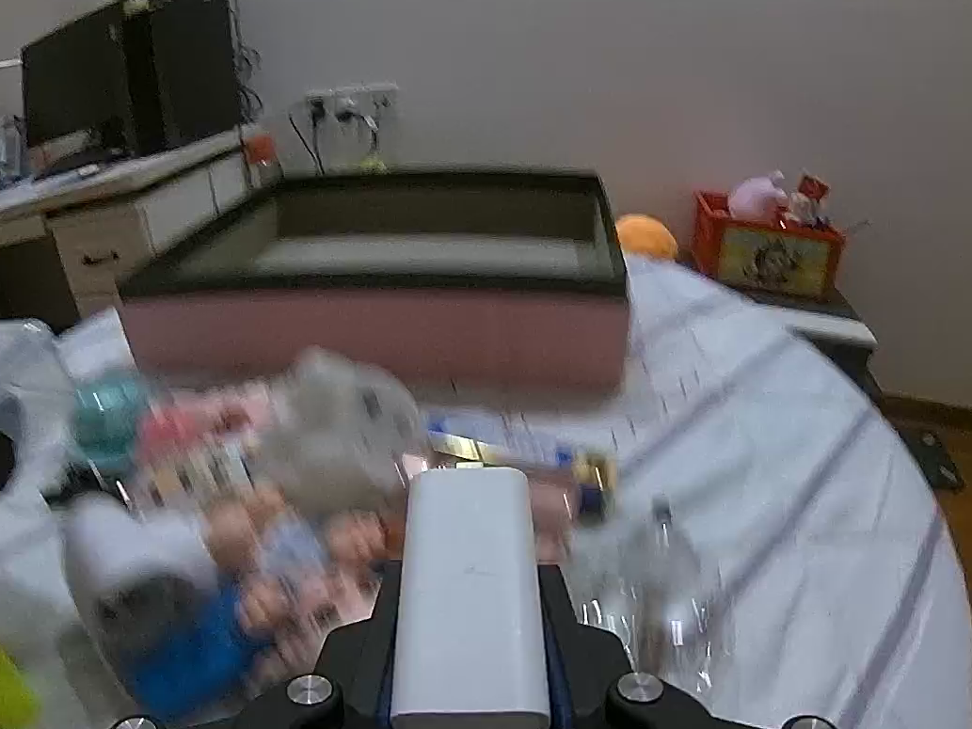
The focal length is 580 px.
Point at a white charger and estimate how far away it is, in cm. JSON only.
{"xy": [468, 668], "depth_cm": 7.8}
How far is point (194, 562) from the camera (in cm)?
14.8
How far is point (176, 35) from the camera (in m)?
0.94
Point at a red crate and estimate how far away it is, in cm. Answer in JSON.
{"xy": [791, 260], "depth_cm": 107.3}
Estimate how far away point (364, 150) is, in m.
1.32
